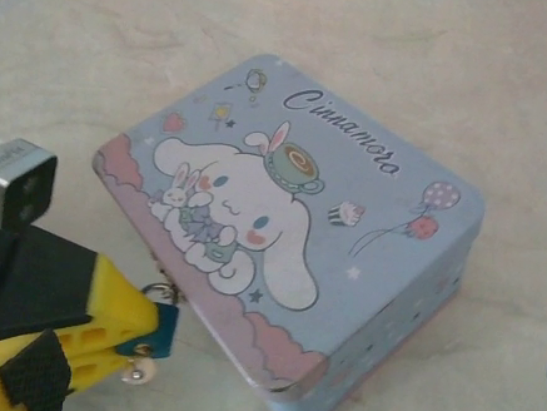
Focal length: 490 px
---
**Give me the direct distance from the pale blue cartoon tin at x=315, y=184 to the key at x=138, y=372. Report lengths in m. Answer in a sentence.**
The distance is about 0.12 m.

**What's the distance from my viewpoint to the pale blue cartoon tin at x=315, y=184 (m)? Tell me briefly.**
0.24 m, roughly.

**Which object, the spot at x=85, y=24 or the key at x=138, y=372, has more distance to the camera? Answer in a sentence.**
The spot at x=85, y=24 is more distant.

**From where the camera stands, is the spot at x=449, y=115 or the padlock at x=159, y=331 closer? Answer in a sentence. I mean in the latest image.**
It looks like the padlock at x=159, y=331 is nearer.

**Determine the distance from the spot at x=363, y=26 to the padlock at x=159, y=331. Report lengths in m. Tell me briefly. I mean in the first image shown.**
0.33 m

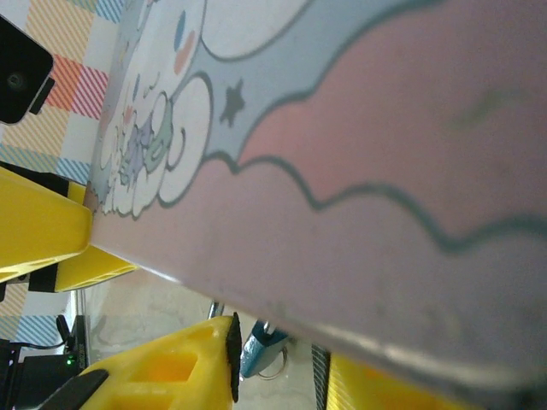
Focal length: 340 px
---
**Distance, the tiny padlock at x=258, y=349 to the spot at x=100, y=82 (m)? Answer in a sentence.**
It's about 0.65 m.

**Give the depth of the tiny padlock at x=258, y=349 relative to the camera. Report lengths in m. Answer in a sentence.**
It's about 0.12 m away.

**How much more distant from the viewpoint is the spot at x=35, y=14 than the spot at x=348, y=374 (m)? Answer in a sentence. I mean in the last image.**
That's about 0.48 m.

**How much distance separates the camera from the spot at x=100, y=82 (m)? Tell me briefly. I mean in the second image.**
0.62 m, roughly.

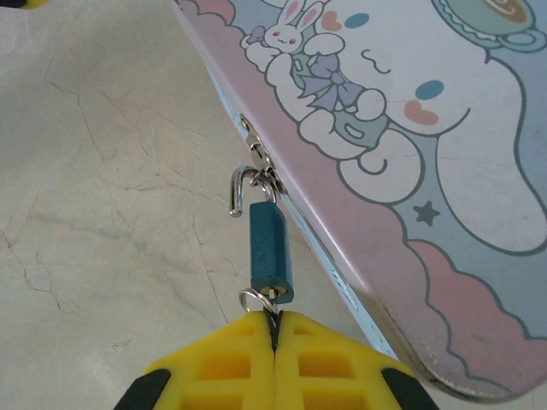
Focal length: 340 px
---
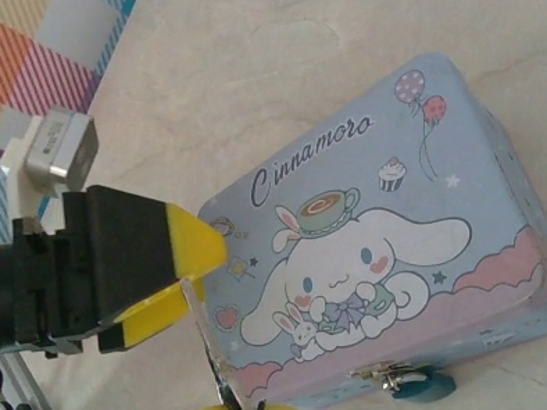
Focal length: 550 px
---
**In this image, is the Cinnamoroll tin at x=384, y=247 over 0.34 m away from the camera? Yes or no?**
No

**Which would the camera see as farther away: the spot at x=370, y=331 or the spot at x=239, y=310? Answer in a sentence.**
The spot at x=239, y=310 lies farther out.

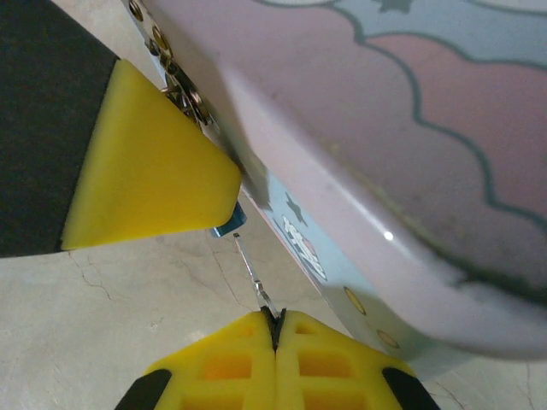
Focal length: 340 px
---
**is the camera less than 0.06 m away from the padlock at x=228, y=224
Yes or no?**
No

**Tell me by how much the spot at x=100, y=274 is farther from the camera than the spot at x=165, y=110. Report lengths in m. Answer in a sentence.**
That's about 0.14 m.

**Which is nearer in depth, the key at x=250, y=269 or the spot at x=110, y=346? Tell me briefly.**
The key at x=250, y=269.

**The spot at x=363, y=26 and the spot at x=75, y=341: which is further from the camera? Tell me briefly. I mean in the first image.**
The spot at x=363, y=26, by depth.

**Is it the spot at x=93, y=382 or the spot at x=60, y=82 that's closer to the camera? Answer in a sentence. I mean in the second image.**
That's the spot at x=93, y=382.

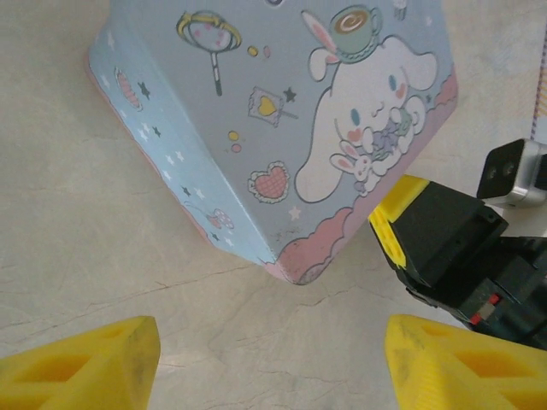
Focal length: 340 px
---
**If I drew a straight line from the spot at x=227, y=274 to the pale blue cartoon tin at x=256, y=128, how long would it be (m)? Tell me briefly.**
About 0.11 m, straight-line.

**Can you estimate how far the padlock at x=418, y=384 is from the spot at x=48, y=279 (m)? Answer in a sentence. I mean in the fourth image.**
It's about 0.18 m.

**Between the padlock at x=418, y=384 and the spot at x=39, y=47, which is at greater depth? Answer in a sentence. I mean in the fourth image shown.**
I'd go with the spot at x=39, y=47.

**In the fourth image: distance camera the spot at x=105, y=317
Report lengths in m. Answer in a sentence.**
I'd say 0.22 m.

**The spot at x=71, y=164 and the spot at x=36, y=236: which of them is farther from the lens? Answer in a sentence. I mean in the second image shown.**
It's the spot at x=71, y=164.

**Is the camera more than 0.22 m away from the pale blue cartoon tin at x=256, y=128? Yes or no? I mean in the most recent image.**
No

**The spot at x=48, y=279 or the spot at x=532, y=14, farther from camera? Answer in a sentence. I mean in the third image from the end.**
The spot at x=532, y=14 is more distant.

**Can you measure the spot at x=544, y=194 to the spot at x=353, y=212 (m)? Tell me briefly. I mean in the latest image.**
About 0.14 m, straight-line.

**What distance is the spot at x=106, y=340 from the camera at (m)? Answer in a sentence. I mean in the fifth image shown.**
It's roughly 0.19 m from the lens.

